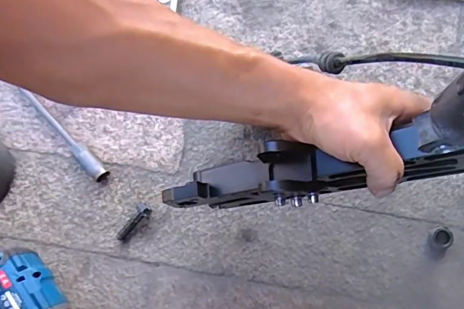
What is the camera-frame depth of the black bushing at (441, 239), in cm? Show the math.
Edges: (429, 238), (453, 238)
Real span across the line of sight: about 2.7 cm
Apparent span = 453 - 429 = 24 px
Focal length: about 430 px
Depth = focal length * real span / apparent span = 430 * 2.7 / 24 = 48.4 cm
